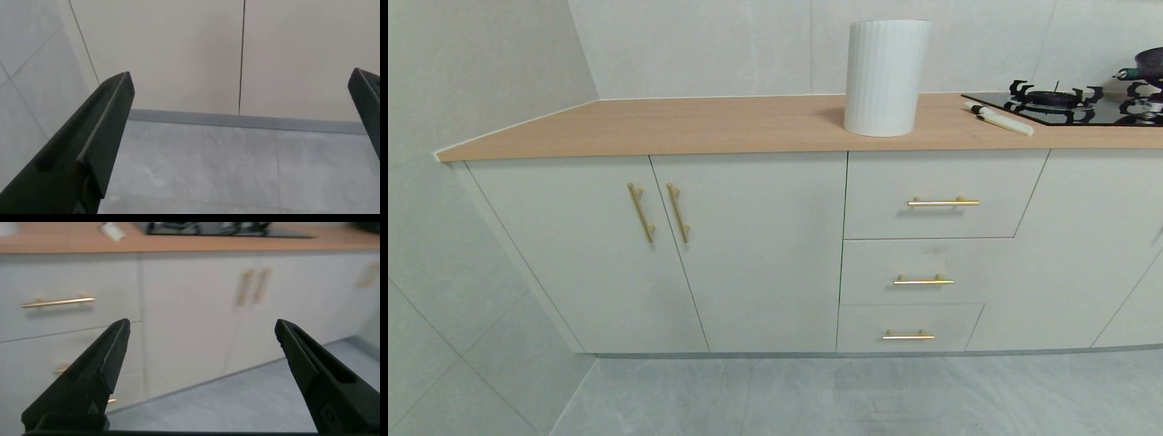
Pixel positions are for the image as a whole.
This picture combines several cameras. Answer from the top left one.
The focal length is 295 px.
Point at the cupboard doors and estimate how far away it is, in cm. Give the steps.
Position in the image: (159, 9)
Edges: (77, 21), (242, 21)
Span in pixels = 242 − 77 = 165 px
Actual span ≈ 39.7 cm
Distance from the camera = focal length × actual span ÷ span in pixels = 295 × 39.7 ÷ 165 = 71.0 cm
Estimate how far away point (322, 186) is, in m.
0.84
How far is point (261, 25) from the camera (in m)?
0.68
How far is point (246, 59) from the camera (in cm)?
75.2
